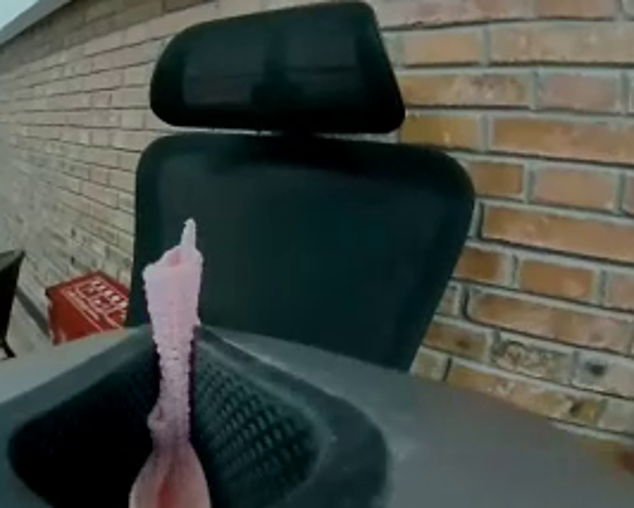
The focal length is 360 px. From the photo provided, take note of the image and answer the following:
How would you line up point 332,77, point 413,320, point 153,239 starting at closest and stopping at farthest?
point 332,77 → point 413,320 → point 153,239

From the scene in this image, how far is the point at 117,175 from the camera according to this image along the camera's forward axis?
93.5 centimetres

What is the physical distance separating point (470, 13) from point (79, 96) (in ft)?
3.80

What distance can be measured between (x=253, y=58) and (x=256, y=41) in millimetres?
26

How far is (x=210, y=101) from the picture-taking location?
50.3cm

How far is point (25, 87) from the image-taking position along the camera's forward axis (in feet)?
3.79

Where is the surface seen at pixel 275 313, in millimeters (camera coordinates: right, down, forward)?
(-62, 93, 585)

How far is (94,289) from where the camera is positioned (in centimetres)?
95.4

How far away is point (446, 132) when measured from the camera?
1.816 feet

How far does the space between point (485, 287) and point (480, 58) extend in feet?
1.09

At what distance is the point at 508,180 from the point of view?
1.756ft

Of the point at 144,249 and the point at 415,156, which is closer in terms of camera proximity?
the point at 415,156

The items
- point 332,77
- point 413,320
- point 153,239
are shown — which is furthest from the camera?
point 153,239

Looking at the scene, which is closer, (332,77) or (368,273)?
(332,77)

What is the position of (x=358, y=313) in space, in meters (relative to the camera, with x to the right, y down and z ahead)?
(0.059, 0.084, 0.550)

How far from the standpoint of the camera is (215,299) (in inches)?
24.14

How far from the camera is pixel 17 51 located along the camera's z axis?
1.15 metres

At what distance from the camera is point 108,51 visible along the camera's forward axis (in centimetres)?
83.6

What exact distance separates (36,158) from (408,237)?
1.52m

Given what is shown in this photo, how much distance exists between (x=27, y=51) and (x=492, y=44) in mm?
1771

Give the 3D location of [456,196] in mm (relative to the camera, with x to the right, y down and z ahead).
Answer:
(189, -69, 508)

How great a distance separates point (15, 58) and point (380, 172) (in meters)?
1.85

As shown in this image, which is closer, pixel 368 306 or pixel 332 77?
pixel 332 77
